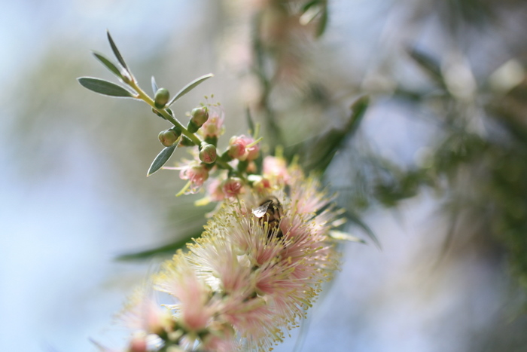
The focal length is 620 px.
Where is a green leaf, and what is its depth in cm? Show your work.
Position in the image: (162, 249)
Opposite edges: (117, 259), (200, 235)
Span in the image = √((200 - 117)² + (259 - 235)²) = 86 px
Real span ≈ 2.9 cm
Depth = focal length · real span / span in the image = 620 · 2.9 / 86 = 20.9 cm
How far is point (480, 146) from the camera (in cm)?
26.9
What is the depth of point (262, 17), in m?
0.277
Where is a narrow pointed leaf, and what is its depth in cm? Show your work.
Position in the image: (329, 140)
Opposite edges: (302, 164), (369, 102)
Span in the image = √((369 - 302)² + (164 - 102)²) = 91 px
Real span ≈ 3.2 cm
Depth = focal length · real span / span in the image = 620 · 3.2 / 91 = 21.8 cm
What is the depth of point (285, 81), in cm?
28.4
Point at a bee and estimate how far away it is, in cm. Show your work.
Position in the image: (270, 215)
Opposite edges: (266, 200), (276, 237)
Span in the image = √((276 - 266)² + (237 - 200)²) = 38 px
Real span ≈ 1.1 cm
Depth = focal length · real span / span in the image = 620 · 1.1 / 38 = 17.9 cm
